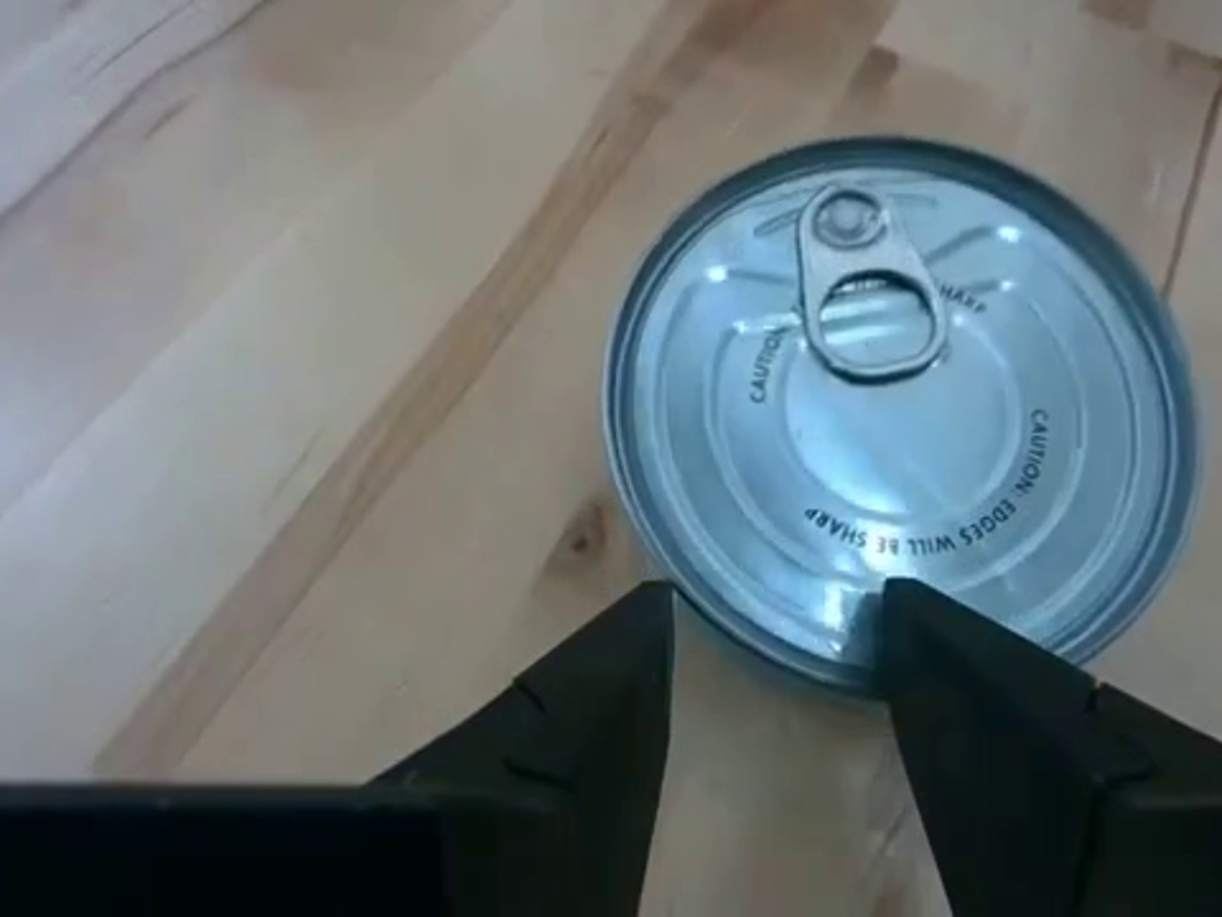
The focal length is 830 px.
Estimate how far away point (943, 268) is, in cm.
12.8
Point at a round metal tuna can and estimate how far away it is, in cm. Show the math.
Location: (897, 406)
Edges: (612, 453), (1186, 366)
Size in the image = √((1186 − 612)² + (453 − 366)²) = 581 px
Physical size ≈ 8.9 cm
Depth = focal length × physical size / size in the image = 830 × 8.9 / 581 = 12.7 cm
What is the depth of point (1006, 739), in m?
0.071
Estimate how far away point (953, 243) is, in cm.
12.9
